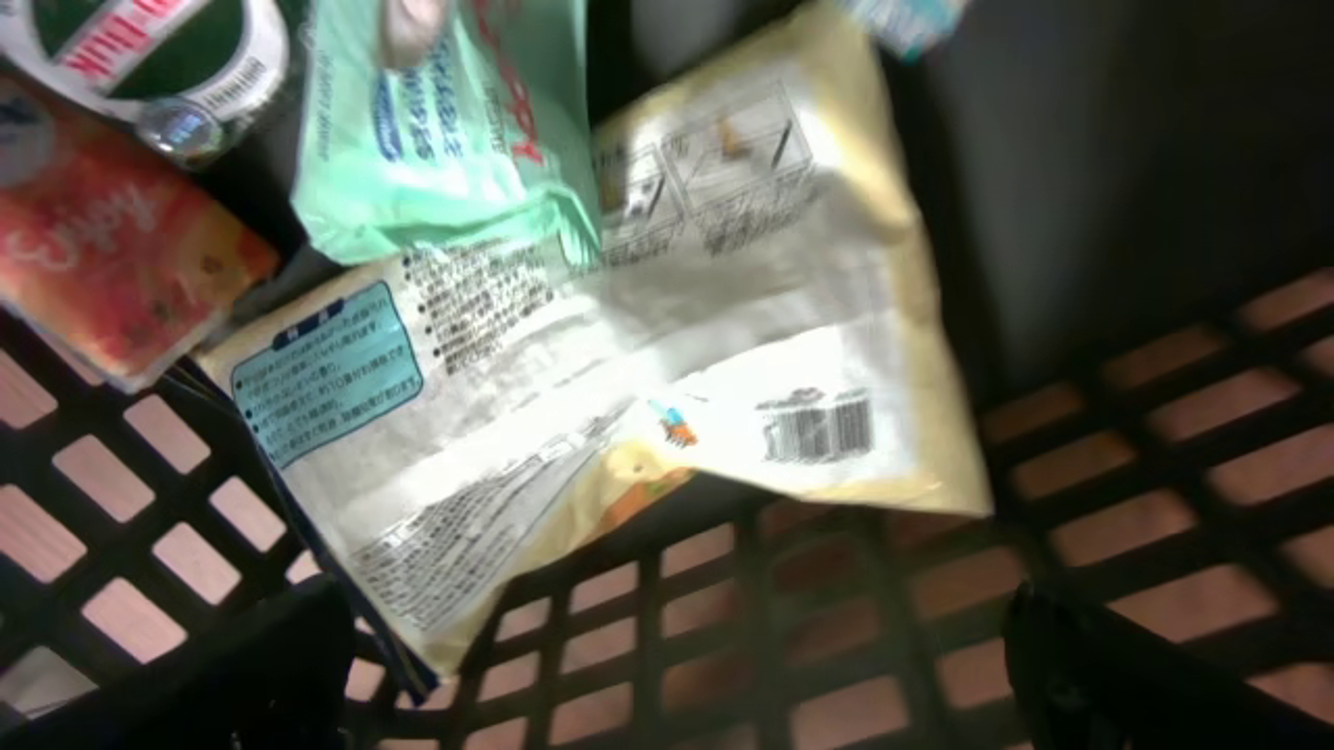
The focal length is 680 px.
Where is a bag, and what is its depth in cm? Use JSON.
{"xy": [488, 394], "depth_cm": 16.6}
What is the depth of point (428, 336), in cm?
17.4
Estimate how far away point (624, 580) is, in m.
0.226
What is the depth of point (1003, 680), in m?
0.141
